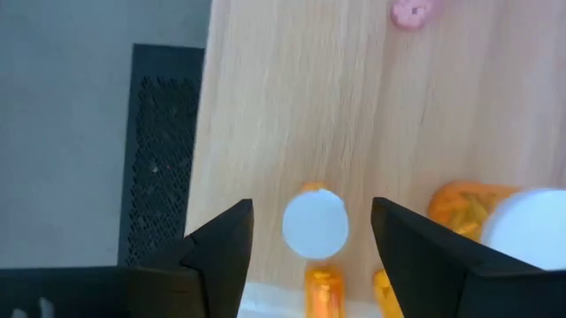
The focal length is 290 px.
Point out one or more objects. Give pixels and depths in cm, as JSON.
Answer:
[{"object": "small orange bottle", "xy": [316, 223], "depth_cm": 11.1}, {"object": "pink bottle", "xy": [411, 13], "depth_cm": 15.9}]

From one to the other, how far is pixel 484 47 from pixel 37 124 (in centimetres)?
166.1

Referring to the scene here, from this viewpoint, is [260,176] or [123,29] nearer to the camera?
[260,176]

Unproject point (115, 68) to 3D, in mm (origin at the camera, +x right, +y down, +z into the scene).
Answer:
(-739, -405, 1229)

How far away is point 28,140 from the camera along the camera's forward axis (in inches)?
50.41

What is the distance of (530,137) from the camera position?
0.158 meters

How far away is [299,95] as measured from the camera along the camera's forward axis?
0.170 meters

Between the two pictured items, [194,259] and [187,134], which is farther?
[187,134]

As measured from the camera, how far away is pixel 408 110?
16.4cm

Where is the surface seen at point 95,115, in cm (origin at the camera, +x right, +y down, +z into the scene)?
(-83.4, -20.5, 124.6)

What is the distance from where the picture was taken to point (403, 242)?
8.2cm

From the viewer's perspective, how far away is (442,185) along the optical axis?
16.4 centimetres

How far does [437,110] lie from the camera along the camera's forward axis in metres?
0.163

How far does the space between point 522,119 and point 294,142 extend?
0.422 ft

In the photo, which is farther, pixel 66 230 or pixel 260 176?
pixel 66 230

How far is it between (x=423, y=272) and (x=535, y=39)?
0.163 meters

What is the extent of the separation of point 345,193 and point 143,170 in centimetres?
58.2

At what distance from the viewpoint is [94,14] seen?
1228 mm
